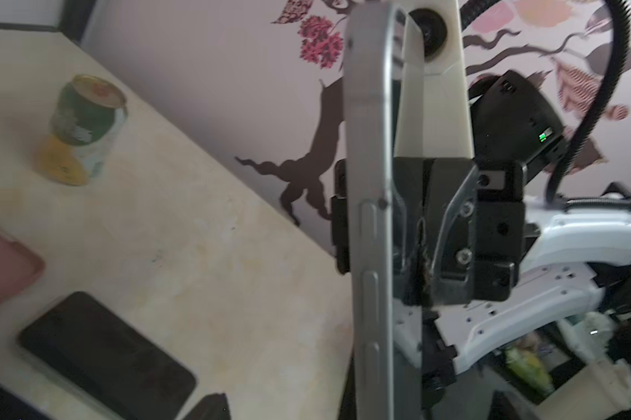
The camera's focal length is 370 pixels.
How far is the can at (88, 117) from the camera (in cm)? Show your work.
Physical size ≈ 12.4 cm
Opposite edges: (65, 183), (102, 79)
Size in pixels = √((102 − 65)² + (183 − 79)²) = 110 px
Depth = focal length × physical size ÷ size in pixels = 370 × 12.4 ÷ 110 = 41.7 cm
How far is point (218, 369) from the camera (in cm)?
41.4
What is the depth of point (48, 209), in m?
0.41
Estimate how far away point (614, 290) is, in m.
0.43
